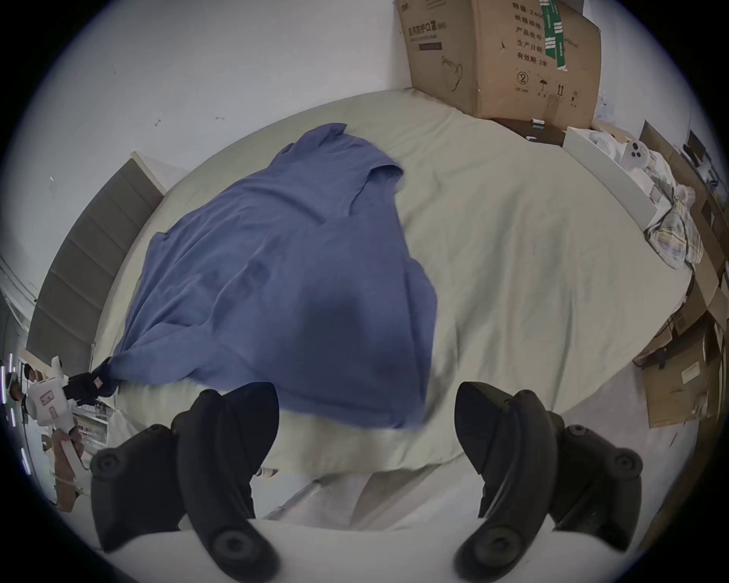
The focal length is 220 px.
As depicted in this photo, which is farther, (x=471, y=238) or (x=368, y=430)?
(x=471, y=238)

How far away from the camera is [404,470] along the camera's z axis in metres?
0.127

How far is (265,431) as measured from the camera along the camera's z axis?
0.081m

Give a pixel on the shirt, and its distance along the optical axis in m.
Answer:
(275, 276), 0.250 m

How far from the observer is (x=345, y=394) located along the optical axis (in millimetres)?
157

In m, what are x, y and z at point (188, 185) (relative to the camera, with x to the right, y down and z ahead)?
(-0.747, -0.453, 0.641)

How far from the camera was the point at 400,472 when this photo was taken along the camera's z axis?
0.127m

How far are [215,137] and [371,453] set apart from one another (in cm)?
133.5

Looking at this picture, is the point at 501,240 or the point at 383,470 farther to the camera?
the point at 501,240

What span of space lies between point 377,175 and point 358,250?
0.466 ft

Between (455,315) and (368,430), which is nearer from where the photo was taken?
(368,430)

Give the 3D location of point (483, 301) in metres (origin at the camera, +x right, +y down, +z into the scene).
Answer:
(0.106, 0.009, 0.172)

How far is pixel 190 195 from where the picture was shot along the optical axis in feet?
1.753

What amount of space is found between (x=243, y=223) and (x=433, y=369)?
31.8cm

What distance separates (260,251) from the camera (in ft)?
0.868

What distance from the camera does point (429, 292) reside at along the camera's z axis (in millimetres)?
188

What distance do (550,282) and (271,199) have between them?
390 millimetres

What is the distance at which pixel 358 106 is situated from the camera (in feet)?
1.878
